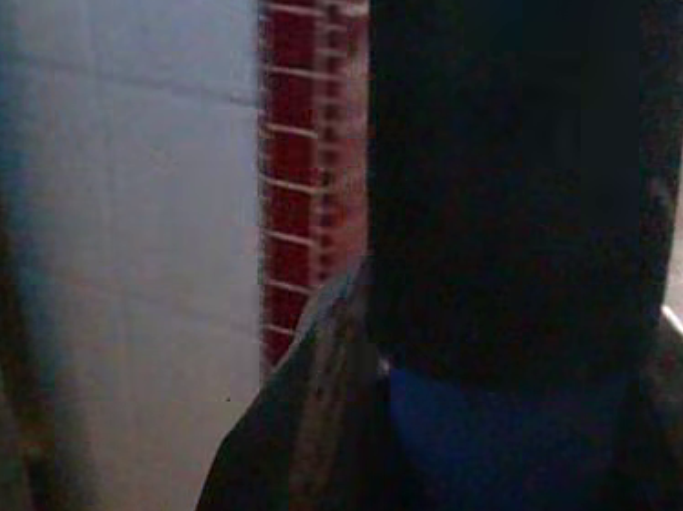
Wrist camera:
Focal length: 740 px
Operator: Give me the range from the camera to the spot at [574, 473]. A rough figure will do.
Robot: I'd estimate 63 millimeters.
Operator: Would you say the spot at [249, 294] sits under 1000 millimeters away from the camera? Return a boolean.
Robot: true
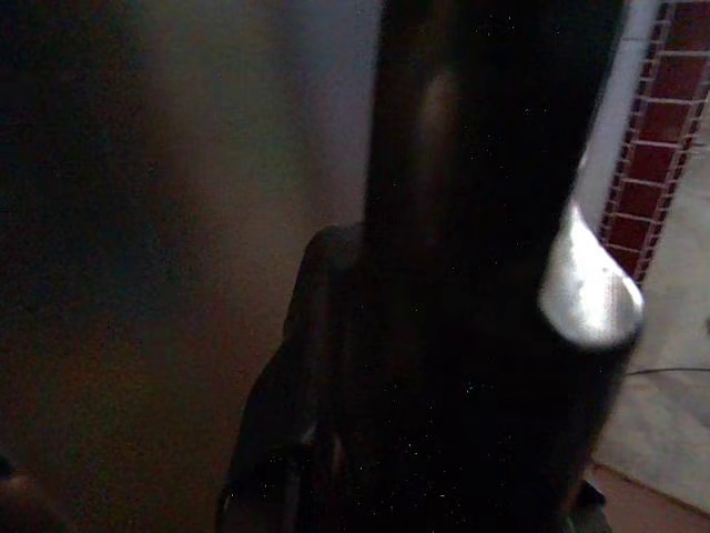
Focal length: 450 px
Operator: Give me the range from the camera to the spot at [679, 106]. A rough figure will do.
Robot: I'd estimate 491 millimeters.
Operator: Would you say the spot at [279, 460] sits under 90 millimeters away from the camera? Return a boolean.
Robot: true
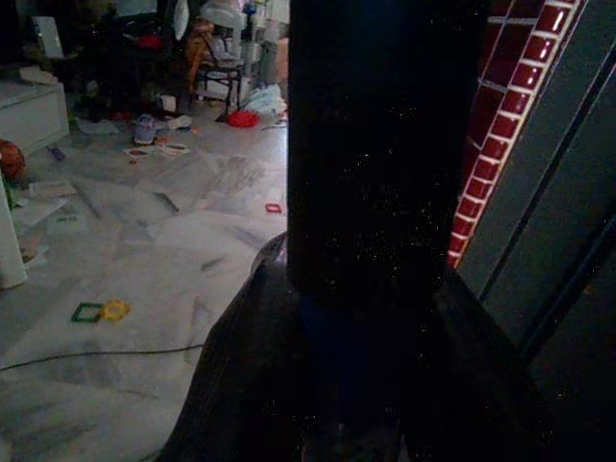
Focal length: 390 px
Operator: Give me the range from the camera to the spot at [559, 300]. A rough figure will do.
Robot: I'd estimate 360 millimeters.
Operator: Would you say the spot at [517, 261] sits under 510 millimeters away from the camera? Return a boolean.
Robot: true
